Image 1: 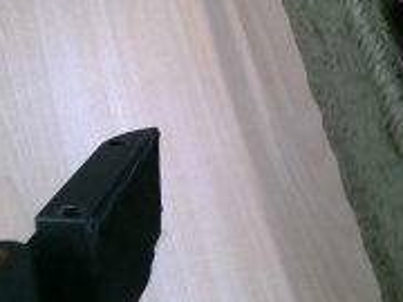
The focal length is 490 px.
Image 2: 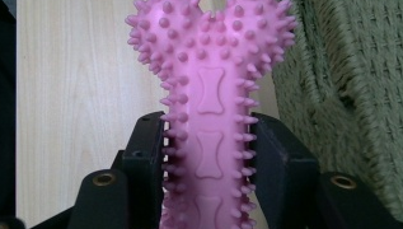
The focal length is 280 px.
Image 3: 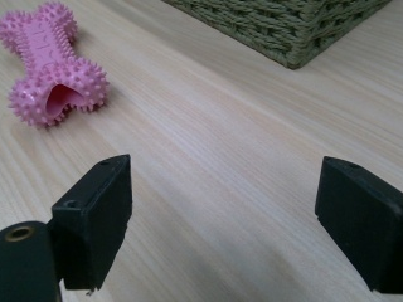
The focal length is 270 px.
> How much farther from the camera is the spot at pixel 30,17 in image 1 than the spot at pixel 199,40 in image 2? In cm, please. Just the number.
21.5
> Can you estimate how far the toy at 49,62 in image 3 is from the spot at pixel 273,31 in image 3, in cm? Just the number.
14.9
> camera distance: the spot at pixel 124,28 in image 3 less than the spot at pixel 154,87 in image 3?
Nope.
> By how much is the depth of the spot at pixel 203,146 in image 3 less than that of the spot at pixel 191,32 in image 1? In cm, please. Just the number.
10.8
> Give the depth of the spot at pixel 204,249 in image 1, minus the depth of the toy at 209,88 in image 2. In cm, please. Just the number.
16.8
